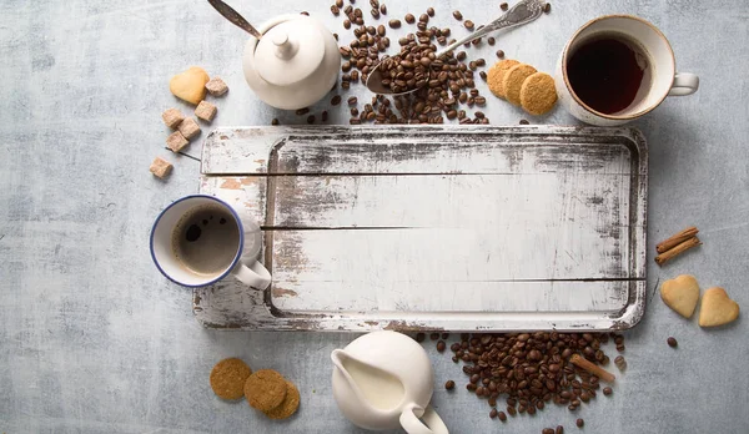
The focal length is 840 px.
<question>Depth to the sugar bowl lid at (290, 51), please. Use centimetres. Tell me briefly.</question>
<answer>Somewhere near 70.2cm.</answer>
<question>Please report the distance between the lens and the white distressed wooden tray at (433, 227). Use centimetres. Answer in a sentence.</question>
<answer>That's 77.2cm.</answer>
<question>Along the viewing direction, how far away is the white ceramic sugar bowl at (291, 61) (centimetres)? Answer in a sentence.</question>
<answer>The camera is 70.8cm from the white ceramic sugar bowl at (291, 61).</answer>
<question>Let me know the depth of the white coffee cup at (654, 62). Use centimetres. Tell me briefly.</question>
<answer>74.1cm from the camera.</answer>
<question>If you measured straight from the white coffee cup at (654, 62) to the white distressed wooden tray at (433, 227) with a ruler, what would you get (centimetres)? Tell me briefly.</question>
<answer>Estimated: 24.3cm.</answer>
